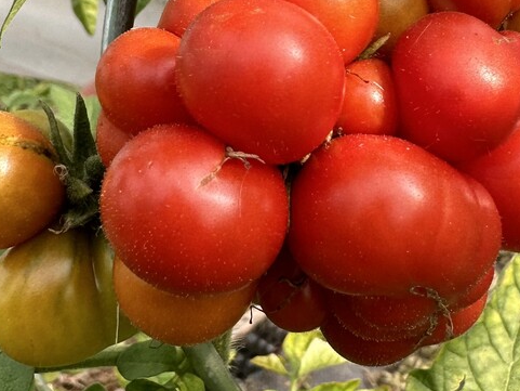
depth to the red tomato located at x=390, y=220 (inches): 12.4
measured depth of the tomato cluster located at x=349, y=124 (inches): 13.4
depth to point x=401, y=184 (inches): 12.5
